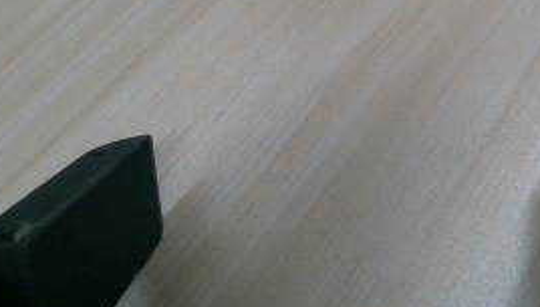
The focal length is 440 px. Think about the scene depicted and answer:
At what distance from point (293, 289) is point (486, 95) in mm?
68

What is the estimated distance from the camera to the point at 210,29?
0.125m

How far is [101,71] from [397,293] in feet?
0.309

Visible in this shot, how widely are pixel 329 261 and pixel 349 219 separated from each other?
1.0 cm

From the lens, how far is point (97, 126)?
117 millimetres

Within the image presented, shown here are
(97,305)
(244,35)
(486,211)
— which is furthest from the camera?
(244,35)

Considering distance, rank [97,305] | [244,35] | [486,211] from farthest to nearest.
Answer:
[244,35] → [486,211] → [97,305]

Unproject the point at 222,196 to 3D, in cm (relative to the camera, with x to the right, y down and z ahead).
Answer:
(-1.1, 1.0, 10.6)

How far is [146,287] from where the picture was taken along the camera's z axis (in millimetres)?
101

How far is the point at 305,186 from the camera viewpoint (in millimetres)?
104

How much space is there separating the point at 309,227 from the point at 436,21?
0.223 ft

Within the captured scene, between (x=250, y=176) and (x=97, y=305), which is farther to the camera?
(x=250, y=176)

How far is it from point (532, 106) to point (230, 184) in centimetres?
7.9

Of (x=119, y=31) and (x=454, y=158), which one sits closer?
(x=454, y=158)

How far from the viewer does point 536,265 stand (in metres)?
0.090

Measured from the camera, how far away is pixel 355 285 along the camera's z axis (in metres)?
0.094

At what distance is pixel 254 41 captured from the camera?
0.122m

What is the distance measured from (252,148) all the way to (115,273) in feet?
0.145

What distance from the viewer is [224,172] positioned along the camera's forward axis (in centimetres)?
10.8

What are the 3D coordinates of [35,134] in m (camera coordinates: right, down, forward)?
(-0.058, -0.005, 0.119)

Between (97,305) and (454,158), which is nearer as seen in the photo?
(97,305)

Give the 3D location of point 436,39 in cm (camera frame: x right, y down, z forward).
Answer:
(4.6, -3.2, 11.5)

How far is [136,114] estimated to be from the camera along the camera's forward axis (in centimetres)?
11.7
